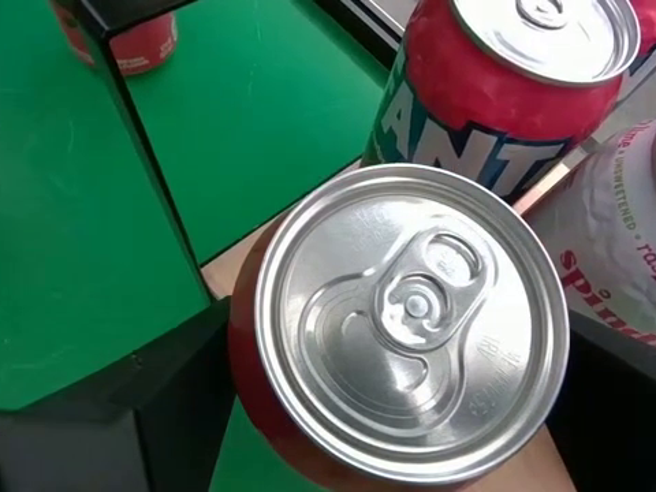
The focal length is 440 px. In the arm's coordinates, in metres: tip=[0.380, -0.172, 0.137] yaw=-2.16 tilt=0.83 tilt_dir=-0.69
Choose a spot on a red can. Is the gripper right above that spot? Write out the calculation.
Red can: pixel (407, 321)
Where the gripper would land: (392, 317)
Error right in the picture ≈ -0.005 m (as if seen from straight overhead; perspective puts the point's pixel right of the landing spot)
Error up in the picture ≈ -0.012 m
Picture right, in the arm's axes = (cos(yaw), sin(yaw)) = (cos(-2.16), sin(-2.16)) = (-0.556, -0.831)
Picture up, in the arm's axes = (-sin(yaw), cos(yaw)) = (0.831, -0.556)
Move = error right × picture right + error up × picture up = -0.005 × (-0.556, -0.831) + (-0.012) × (0.831, -0.556) = (-0.007, 0.011) m
New position = tip + move = (0.380, -0.172) + (-0.007, 0.011) = (0.373, -0.161) m
Distance to move = √((-0.007)² + 0.011²) = 0.013 m
Lined up (within 0.02 m)? 0.013 < 0.02, so yes
